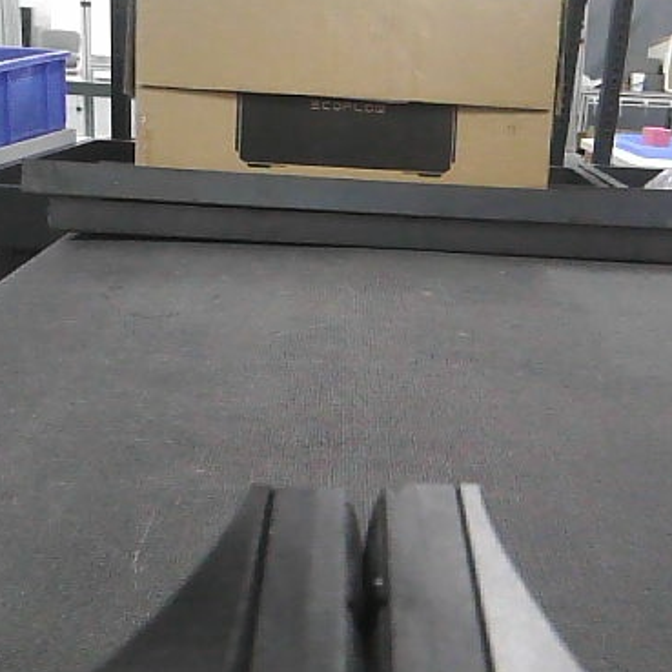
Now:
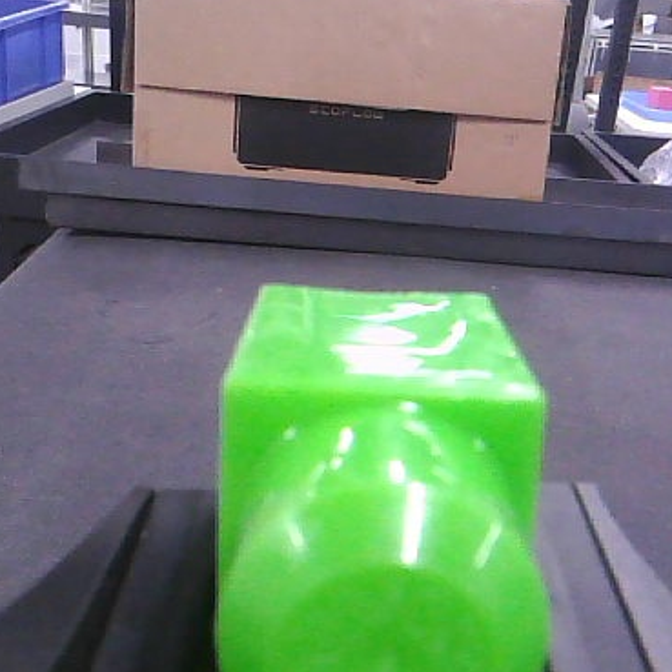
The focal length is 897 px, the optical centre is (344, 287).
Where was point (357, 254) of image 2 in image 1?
[362, 249]
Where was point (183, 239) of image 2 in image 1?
[186, 240]
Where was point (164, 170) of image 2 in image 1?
[167, 168]
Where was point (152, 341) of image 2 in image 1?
[156, 316]
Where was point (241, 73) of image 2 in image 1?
[242, 70]
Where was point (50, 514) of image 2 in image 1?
[53, 448]
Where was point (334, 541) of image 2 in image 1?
out of view
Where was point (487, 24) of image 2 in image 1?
[483, 16]
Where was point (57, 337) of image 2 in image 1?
[60, 314]
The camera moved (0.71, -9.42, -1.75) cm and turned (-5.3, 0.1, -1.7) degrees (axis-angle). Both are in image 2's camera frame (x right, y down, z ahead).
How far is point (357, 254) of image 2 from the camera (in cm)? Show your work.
Match in image 1: (362, 249)
Lens distortion: small
Without the rotation = (362, 249) rotated by (5.3, -0.1, 1.7) degrees = (363, 166)
Parallax in y = 166 - 254 = -88 px
Pixels from centre = 166 - 287 = -121 px
Depth = (focal length * move down - pixels from centre * move ahead) / parallax = (897 * (-9.42) - (-121) * (-1.75)) / (-88) = (-8449.74 - 211.75) / (-88) = -8661.49 / (-88) = 98.4 cm
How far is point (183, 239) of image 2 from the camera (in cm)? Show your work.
Match in image 1: (186, 240)
Lens distortion: small
Without the rotation = (186, 240) rotated by (5.3, -0.1, 1.7) degrees = (186, 151)
Parallax in y = 151 - 239 = -88 px
Pixels from centre = 151 - 287 = -136 px
Depth = (focal length * move down - pixels from centre * move ahead) / parallax = (897 * (-9.42) - (-136) * (-1.75)) / (-88) = (-8449.74 - 238) / (-88) = -8687.74 / (-88) = 98.7 cm
